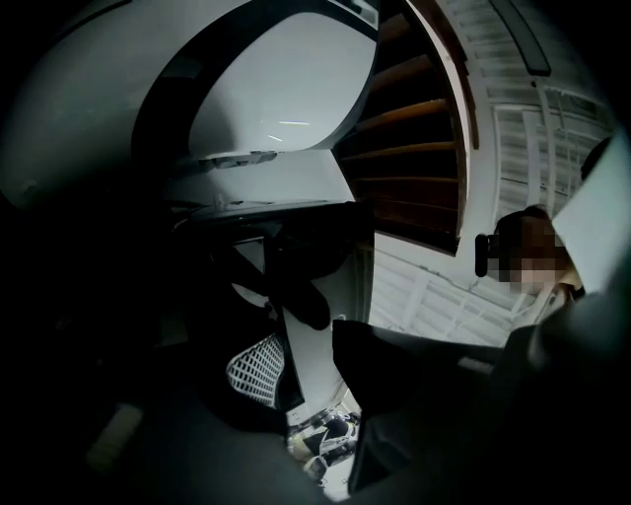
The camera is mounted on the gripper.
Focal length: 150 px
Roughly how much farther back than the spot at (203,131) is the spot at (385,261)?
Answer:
Roughly 196.5 centimeters farther from the camera.
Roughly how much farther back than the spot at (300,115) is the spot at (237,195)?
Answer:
Roughly 106.5 centimeters farther from the camera.
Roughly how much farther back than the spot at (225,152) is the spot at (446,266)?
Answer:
Roughly 90.7 centimeters farther from the camera.
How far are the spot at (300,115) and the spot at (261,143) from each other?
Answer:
Somewhere around 10.0 centimeters.
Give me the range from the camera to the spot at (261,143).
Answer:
26.9 centimeters.
